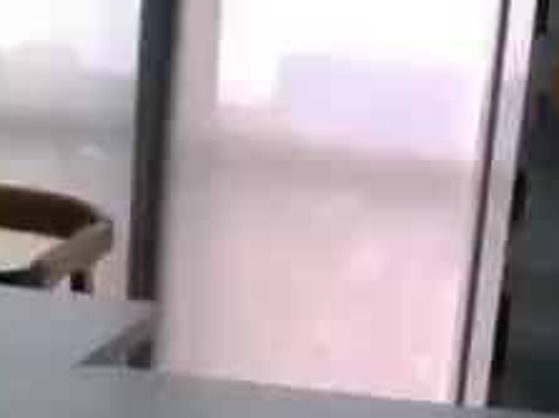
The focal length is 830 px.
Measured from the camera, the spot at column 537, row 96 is 97.8 cm away.
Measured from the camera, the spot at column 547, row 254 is 146.9 cm away.
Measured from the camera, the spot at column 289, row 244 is 179.3 cm away.
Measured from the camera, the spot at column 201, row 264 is 184.1 cm away.
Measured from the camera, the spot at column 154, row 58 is 180.5 cm away.
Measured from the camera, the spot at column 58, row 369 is 64.1 cm away.
